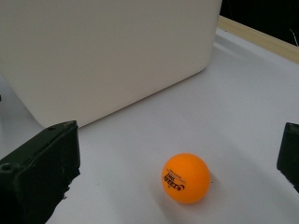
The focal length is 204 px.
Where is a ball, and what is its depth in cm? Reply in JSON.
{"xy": [186, 178], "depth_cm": 15.2}
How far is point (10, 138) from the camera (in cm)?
23.2
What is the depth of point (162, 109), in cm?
25.5
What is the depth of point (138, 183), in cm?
18.9
